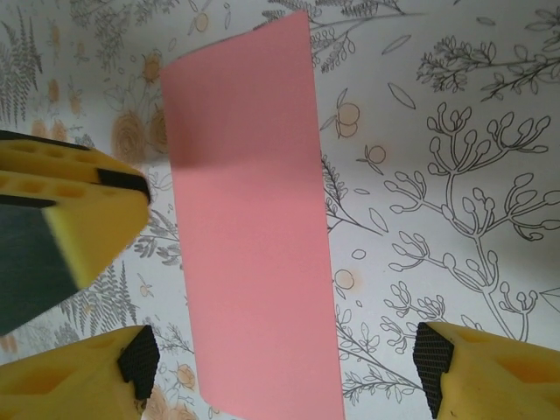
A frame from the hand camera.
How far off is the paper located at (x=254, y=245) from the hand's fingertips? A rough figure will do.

9 centimetres

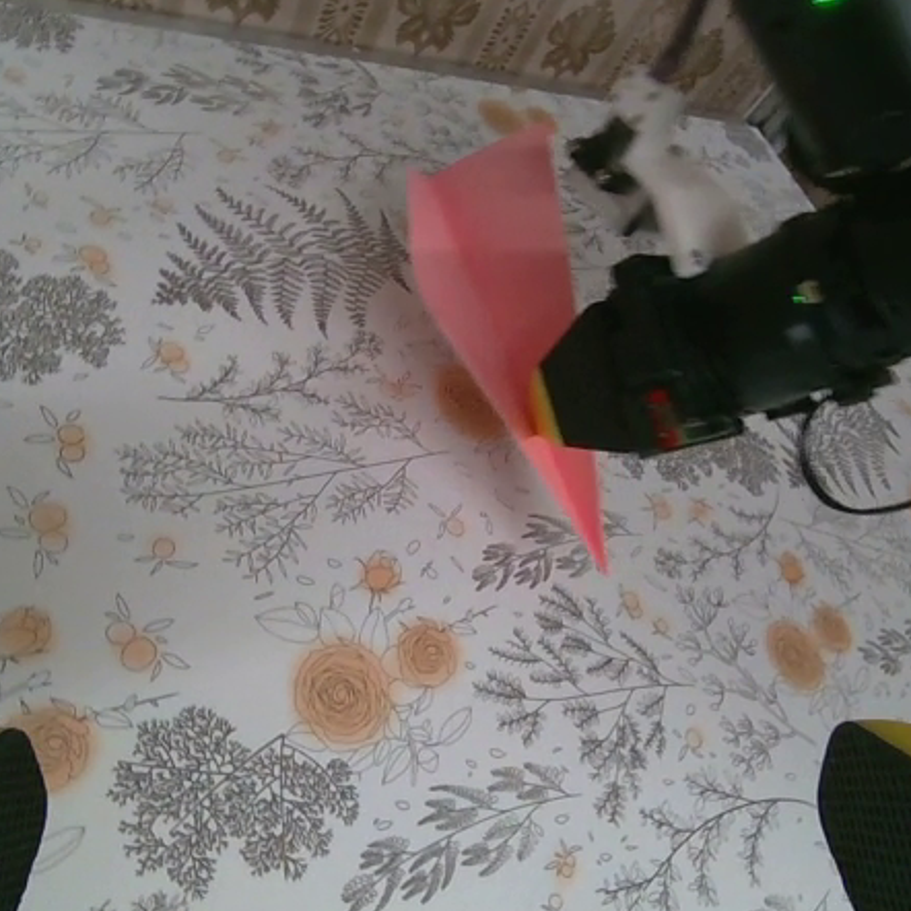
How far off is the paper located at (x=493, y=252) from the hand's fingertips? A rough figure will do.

30 centimetres

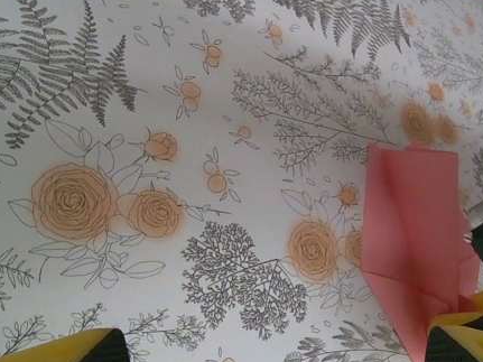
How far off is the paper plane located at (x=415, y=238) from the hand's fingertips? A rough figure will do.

24 centimetres

